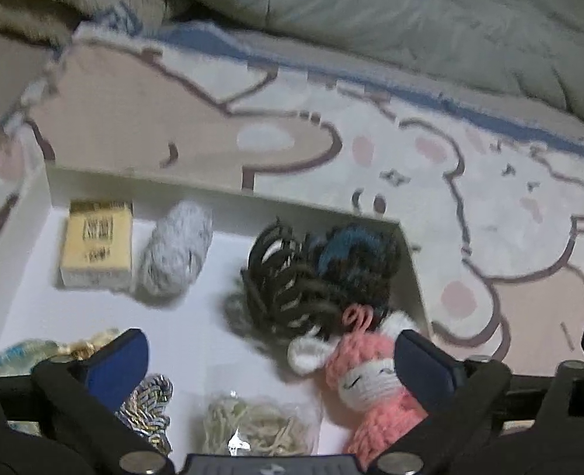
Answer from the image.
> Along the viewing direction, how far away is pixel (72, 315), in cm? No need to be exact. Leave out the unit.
29
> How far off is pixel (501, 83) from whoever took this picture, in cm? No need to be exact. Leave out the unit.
77
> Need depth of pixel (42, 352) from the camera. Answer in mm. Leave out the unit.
235
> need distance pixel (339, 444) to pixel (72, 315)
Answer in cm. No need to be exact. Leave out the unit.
21
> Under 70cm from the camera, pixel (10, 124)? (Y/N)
Y
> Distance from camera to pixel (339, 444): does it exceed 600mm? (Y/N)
N
